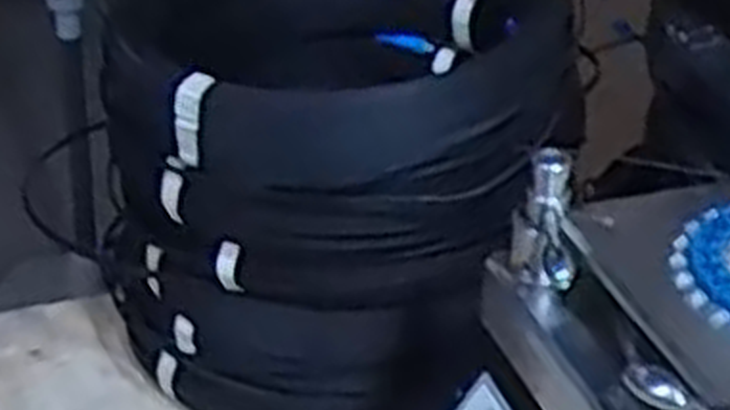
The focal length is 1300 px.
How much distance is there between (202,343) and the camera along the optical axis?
0.873 metres

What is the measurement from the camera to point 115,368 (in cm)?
95.8

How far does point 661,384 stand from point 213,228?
13.38 inches

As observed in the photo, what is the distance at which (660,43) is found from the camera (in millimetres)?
943

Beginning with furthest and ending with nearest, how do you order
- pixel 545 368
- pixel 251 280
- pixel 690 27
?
1. pixel 690 27
2. pixel 251 280
3. pixel 545 368

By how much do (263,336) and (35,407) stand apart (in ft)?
0.673

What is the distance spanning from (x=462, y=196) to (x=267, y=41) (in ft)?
0.955

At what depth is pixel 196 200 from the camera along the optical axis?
0.792 m

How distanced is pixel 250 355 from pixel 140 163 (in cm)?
15.0

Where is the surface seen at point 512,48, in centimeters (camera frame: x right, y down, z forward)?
(8.7, -9.3, 78.3)

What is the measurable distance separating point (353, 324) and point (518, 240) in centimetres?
20.7

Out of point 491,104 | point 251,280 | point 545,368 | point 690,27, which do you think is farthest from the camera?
point 690,27

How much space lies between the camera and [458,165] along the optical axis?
2.493 feet

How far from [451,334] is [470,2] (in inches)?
11.42

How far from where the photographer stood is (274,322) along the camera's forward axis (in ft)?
2.763

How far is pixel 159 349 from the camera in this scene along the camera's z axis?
895mm

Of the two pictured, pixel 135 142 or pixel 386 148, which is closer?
pixel 386 148

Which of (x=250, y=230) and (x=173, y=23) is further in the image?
(x=173, y=23)

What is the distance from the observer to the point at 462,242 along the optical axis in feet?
2.581

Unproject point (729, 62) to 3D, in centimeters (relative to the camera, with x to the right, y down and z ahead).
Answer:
(25.4, -10.0, 93.7)

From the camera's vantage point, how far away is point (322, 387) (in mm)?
861

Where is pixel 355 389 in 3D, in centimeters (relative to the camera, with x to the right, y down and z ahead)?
(-0.7, 12.1, 85.7)

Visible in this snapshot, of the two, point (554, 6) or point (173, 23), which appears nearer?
point (554, 6)
